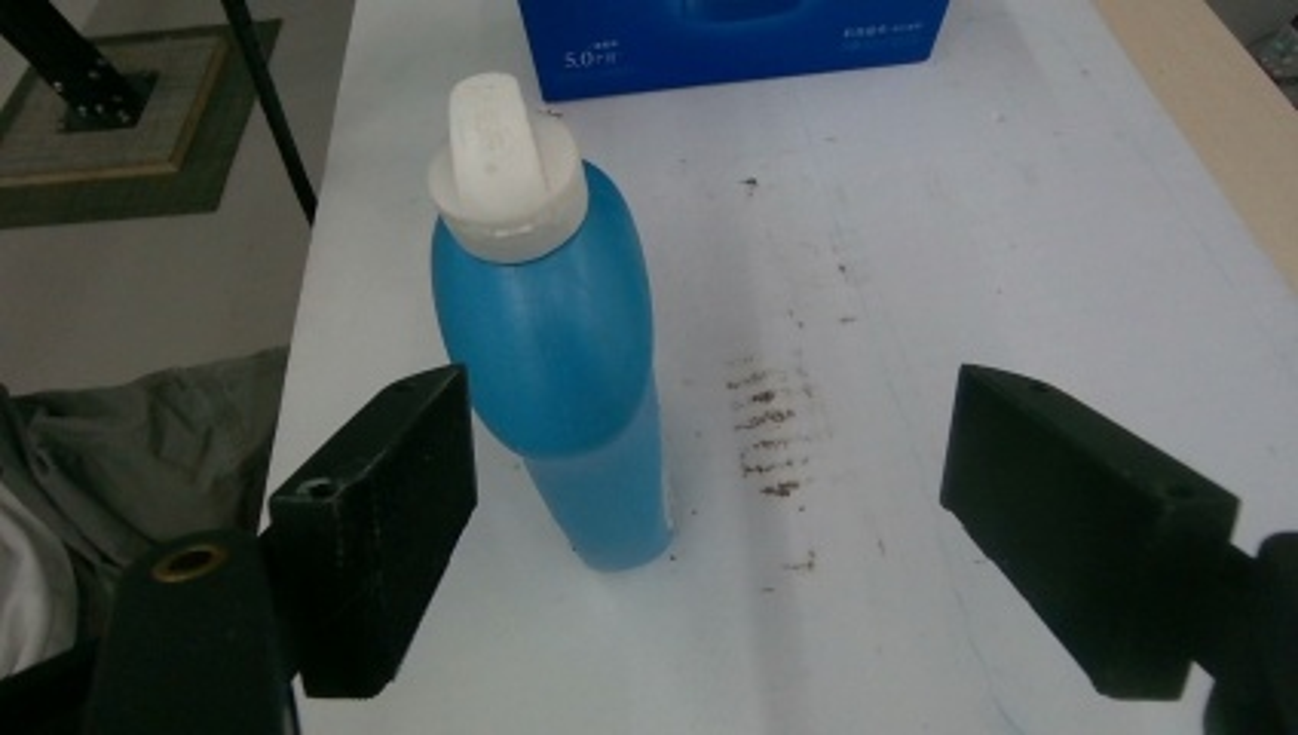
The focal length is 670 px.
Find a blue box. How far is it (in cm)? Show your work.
Position in the image: (613, 47)
Endpoints: (534, 50), (929, 50)
Size in pixels = 929 - 534 = 395 px
True size ≈ 24.2 cm
Depth = focal length × true size / size in pixels = 670 × 24.2 / 395 = 41.0 cm
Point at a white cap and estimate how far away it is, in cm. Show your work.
Position in the image: (506, 176)
Endpoints: (450, 121), (567, 238)
Size in pixels = √((567 - 450)² + (238 - 121)²) = 165 px
True size ≈ 3.3 cm
Depth = focal length × true size / size in pixels = 670 × 3.3 / 165 = 13.4 cm
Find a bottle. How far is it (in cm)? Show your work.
Position in the image: (543, 304)
Endpoints: (443, 331), (650, 312)
Size in pixels = √((650 - 443)² + (331 - 312)²) = 208 px
True size ≈ 4.9 cm
Depth = focal length × true size / size in pixels = 670 × 4.9 / 208 = 15.8 cm
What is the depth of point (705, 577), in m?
0.28
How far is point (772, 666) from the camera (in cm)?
26.0
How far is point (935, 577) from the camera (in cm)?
27.1
